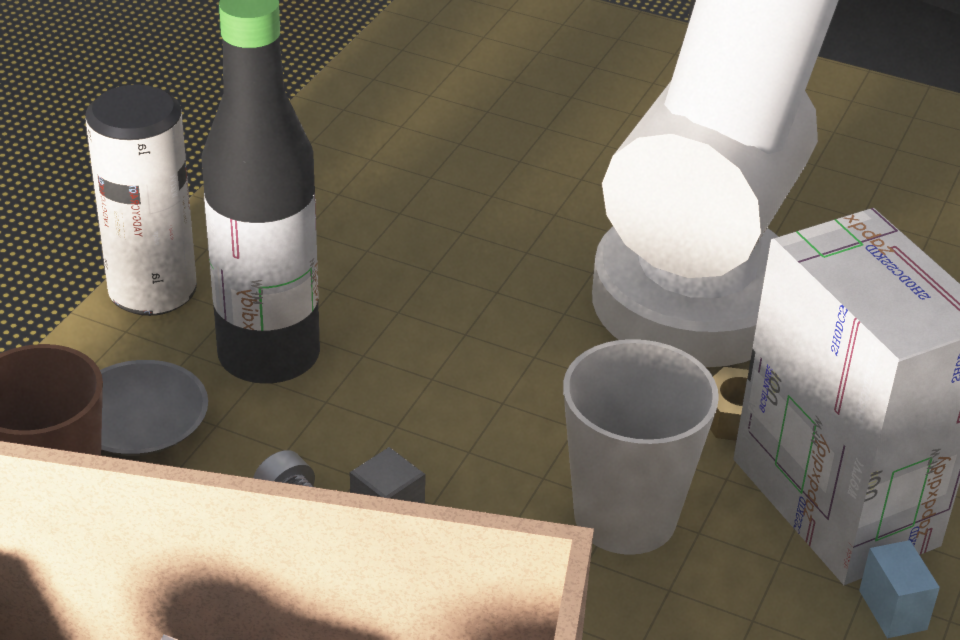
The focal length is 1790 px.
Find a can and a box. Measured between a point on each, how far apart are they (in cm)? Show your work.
Can: at (142, 198), depth ≈ 100.9 cm
Box: at (855, 391), depth ≈ 86.1 cm
Gap in the image plane ≈ 38.6 cm
Depth gap = 100.9 - 86.1 = 14.8 cm
Total distance = √(gap in the image plane² + depth gap²) = √(38.6² + 14.8²) = 41.3 cm
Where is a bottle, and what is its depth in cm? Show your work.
Pixel: (260, 207)
Opposite edges: (204, 193), (314, 189)
Apparent size = √((314 - 204)² + (193 - 189)²) = 110 px
Real size ≈ 5.9 cm
Depth = focal length × real size / apparent size = 1790 × 5.9 / 110 = 96.0 cm
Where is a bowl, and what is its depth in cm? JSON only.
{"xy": [149, 406], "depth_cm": 100.2}
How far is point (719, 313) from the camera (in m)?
1.033
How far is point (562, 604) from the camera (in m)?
0.682
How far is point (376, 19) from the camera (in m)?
1.342
